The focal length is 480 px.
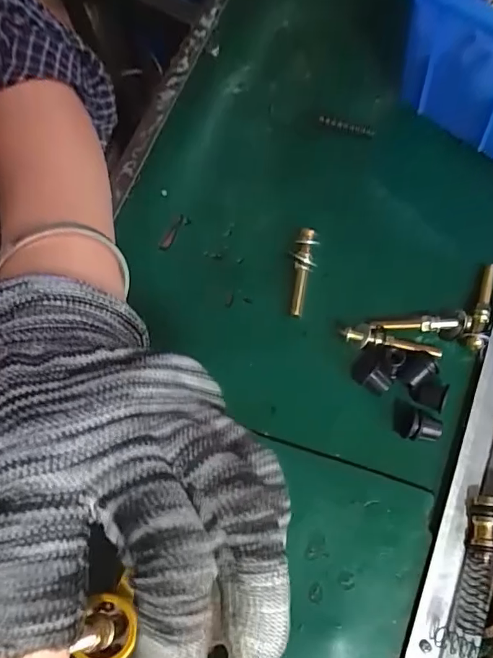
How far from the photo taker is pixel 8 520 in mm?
103

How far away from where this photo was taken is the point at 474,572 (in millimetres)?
243

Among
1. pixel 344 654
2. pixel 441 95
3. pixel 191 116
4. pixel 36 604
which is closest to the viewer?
pixel 36 604

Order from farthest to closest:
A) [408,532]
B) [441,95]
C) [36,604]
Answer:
[441,95] > [408,532] > [36,604]

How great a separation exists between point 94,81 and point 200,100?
0.483 feet

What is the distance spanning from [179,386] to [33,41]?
20.0 cm

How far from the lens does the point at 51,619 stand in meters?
0.09

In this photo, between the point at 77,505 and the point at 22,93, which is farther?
the point at 22,93

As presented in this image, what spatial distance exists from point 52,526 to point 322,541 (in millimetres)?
196

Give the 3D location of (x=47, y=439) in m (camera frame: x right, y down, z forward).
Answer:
(-0.046, 0.027, 0.111)

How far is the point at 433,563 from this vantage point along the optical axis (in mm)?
244

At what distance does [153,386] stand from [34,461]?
0.04 m

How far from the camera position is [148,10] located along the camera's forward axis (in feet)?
3.00

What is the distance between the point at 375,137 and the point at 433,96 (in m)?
0.05

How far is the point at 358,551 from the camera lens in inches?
9.97

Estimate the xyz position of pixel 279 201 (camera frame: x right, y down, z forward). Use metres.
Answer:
(0.026, -0.085, 0.381)

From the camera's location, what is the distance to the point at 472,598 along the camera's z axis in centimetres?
23.7

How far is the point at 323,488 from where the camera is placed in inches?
10.74

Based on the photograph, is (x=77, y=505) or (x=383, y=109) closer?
(x=77, y=505)

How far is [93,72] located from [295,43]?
9.54 inches

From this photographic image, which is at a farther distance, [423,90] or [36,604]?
[423,90]

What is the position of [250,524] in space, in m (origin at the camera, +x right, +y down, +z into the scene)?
(0.001, 0.049, 0.111)

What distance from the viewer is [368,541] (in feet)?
0.84
